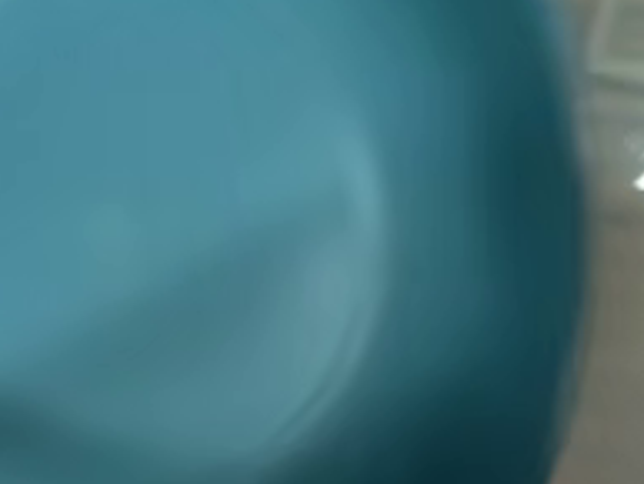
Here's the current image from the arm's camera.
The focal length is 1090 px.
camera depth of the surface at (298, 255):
19.6 cm
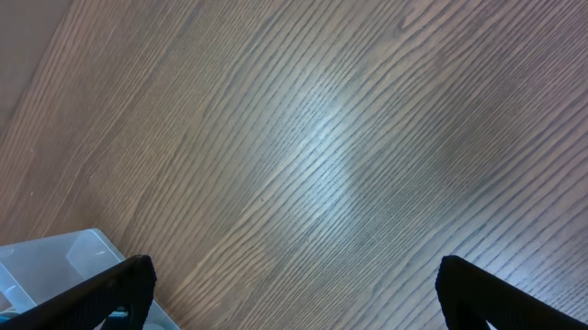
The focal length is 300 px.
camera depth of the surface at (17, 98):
46.7 cm
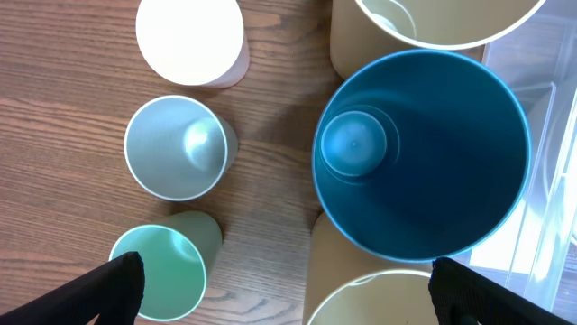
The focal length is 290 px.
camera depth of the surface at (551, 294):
28.8 cm
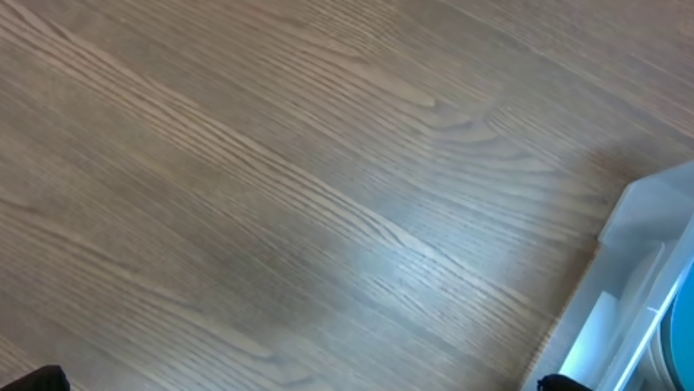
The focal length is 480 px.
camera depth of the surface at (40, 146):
43.4 cm
